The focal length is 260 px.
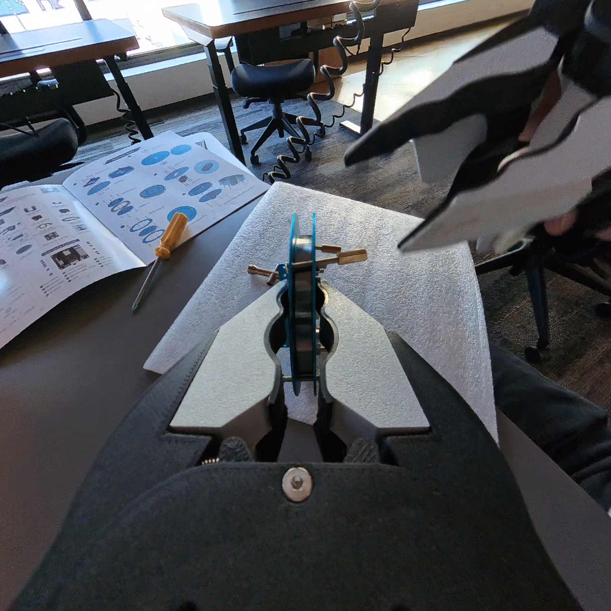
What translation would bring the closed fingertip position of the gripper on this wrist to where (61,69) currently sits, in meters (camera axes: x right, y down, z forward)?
(-0.799, -0.757, 0.686)

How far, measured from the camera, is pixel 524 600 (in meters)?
0.04

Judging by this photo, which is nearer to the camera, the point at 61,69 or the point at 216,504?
the point at 216,504

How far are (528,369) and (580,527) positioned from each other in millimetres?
235

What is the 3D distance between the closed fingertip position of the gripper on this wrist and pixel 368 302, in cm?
11.7

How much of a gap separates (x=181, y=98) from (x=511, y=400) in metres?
3.45

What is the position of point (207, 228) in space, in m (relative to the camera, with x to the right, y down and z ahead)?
(-0.131, -0.103, 0.342)

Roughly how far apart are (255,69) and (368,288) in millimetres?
2015

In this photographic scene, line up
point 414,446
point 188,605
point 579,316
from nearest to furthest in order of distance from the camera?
point 188,605 < point 414,446 < point 579,316

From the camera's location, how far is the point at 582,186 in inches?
3.58

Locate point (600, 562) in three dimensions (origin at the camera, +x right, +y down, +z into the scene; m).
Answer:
(0.162, 0.142, 0.141)

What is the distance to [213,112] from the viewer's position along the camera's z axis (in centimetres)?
249.7

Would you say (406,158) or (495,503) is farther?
(406,158)

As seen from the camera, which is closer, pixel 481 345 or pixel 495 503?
pixel 495 503

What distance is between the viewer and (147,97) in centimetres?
241.0

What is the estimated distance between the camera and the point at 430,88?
124 millimetres

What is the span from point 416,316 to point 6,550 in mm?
335

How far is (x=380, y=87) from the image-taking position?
259.1 cm

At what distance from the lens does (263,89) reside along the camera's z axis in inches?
61.19

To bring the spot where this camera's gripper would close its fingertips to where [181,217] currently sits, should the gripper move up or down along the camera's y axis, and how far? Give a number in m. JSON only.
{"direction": "up", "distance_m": 0.099}

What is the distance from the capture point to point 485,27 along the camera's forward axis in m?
3.75

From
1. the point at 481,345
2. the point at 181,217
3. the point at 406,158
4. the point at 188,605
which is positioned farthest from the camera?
the point at 406,158

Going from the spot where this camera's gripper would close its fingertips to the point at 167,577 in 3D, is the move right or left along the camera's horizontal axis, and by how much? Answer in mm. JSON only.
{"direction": "left", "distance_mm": 21}

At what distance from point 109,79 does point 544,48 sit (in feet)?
11.13

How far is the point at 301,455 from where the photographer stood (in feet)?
0.59

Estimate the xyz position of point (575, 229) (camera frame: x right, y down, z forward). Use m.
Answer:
(0.128, -0.036, 0.121)

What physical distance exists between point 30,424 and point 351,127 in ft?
7.94
